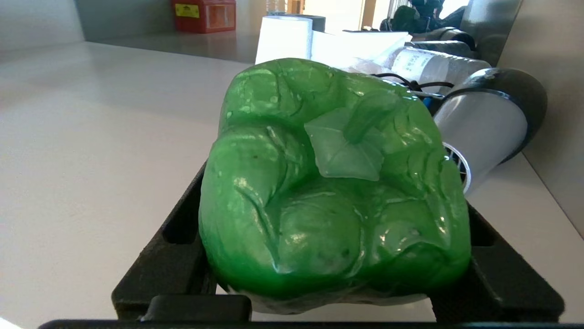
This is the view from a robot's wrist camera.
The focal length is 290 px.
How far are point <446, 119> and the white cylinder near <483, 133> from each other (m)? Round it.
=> 0.03
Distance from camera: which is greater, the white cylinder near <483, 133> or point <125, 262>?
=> white cylinder near <483, 133>
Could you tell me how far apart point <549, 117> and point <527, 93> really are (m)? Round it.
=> 0.06
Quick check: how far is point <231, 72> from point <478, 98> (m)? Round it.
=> 0.41
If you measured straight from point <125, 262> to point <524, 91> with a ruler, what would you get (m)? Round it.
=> 0.35
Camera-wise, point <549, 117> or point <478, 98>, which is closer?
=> point <478, 98>
